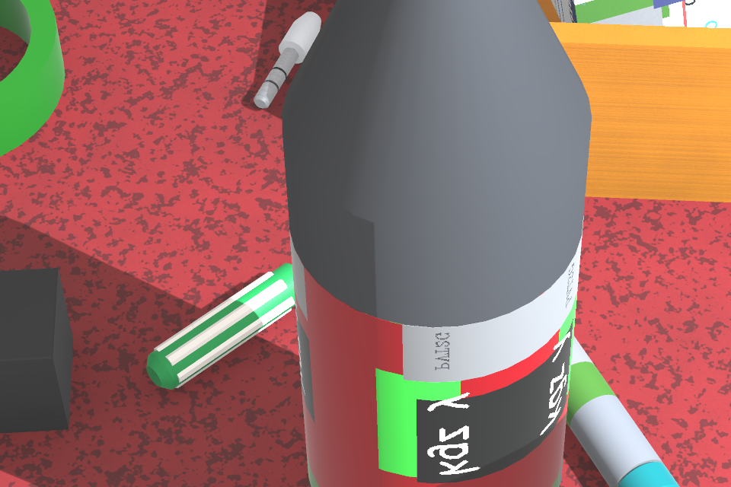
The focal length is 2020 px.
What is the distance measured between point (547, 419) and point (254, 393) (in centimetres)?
15.0

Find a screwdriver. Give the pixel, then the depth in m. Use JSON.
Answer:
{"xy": [222, 329], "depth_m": 0.674}

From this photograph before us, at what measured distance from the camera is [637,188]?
72.4 cm

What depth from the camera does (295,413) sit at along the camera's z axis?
668 mm

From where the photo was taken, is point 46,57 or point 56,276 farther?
point 46,57

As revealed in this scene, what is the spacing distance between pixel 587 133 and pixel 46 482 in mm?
249

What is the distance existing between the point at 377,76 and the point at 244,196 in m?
0.279

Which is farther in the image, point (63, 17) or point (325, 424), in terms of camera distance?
point (63, 17)

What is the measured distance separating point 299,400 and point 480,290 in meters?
0.193

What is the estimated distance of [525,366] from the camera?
20.52 inches

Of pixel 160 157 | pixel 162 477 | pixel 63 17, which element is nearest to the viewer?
pixel 162 477

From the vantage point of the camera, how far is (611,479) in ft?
2.081

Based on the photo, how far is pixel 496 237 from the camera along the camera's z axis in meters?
0.477

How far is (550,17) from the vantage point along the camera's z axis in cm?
78.9

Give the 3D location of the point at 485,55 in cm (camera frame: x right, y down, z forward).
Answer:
(2.7, -4.2, 45.5)

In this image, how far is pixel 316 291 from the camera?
1.678ft

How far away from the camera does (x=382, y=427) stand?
534mm

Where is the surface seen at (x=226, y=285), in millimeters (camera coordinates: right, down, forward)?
(-48, 15, 705)
